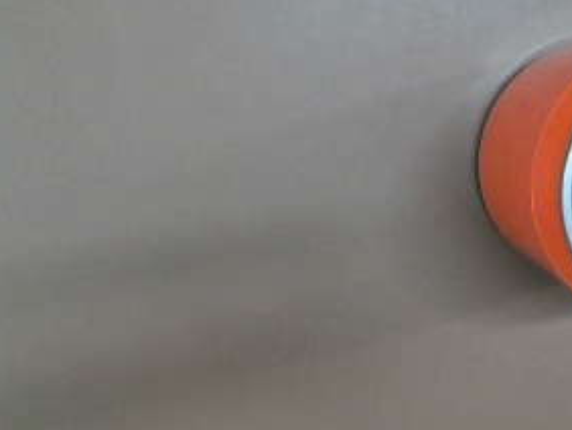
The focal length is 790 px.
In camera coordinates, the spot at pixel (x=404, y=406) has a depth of 648 mm.
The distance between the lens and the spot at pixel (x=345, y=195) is 625 mm.
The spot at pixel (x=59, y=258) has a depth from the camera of 644 mm.
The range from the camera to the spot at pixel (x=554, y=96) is 460 mm.
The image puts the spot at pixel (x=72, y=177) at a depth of 634 mm.
